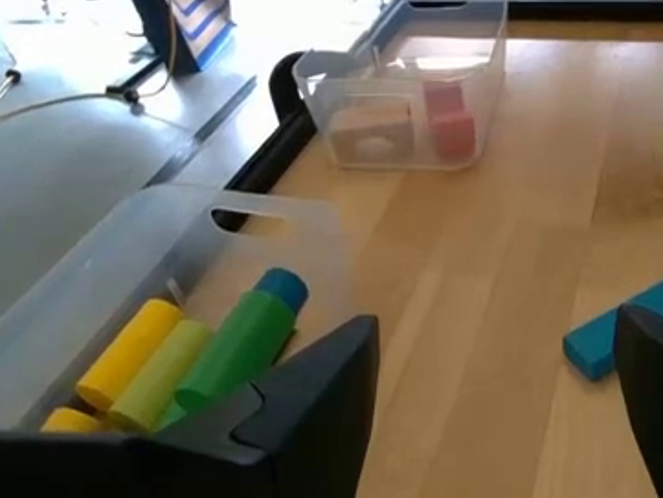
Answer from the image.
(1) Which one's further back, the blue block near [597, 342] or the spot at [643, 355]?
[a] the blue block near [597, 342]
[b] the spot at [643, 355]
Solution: a
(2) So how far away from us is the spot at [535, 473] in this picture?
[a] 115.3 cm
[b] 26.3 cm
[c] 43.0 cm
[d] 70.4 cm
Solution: b
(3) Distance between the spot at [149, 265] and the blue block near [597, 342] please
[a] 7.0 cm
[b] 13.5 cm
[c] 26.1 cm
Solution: c
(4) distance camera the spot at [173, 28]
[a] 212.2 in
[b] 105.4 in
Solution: b
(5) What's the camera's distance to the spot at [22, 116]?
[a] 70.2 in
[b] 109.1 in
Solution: b
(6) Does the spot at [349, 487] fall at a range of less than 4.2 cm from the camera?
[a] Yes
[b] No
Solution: b
